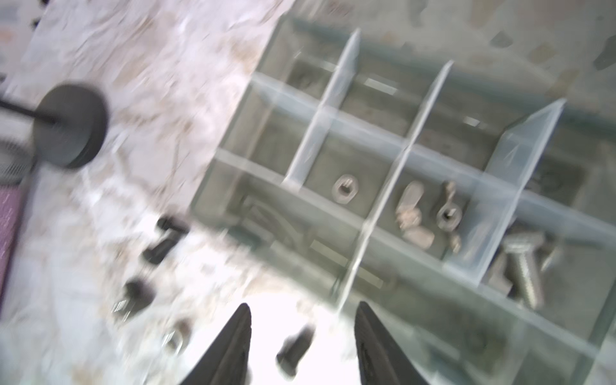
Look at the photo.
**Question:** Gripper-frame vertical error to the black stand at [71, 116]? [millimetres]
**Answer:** up: 43 millimeters

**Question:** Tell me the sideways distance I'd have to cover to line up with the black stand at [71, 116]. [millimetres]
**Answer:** left: 304 millimeters

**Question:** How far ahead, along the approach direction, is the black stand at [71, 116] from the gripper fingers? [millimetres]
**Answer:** 226 millimeters

